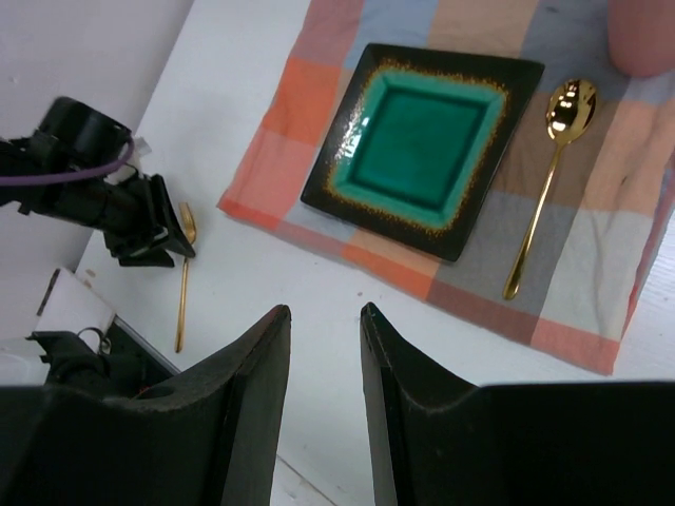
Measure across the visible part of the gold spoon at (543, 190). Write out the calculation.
Physical size ~ 20.6 cm
Opposite edges: (508, 298), (581, 79)
Size in the image = sqrt((581 - 508)**2 + (298 - 79)**2) = 231 px
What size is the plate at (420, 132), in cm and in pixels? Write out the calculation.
Physical size ~ 20.6 cm
Opposite edges: (377, 232), (457, 53)
Size in the image = sqrt((457 - 377)**2 + (232 - 53)**2) = 196 px
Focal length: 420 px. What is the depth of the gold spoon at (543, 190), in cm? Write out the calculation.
Depth = focal length * physical size / size in the image = 420 * 20.6 / 231 = 37.5 cm
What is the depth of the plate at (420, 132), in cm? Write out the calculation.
Depth = focal length * physical size / size in the image = 420 * 20.6 / 196 = 44.1 cm
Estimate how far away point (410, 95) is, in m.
0.46
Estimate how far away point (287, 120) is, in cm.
54.1
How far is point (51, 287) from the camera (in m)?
0.76
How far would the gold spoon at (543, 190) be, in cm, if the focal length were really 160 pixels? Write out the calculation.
Depth = focal length * physical size / size in the image = 160 * 20.6 / 231 = 14.3 cm
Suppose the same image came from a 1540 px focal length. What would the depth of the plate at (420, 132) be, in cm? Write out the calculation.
Depth = focal length * physical size / size in the image = 1540 * 20.6 / 196 = 161.9 cm
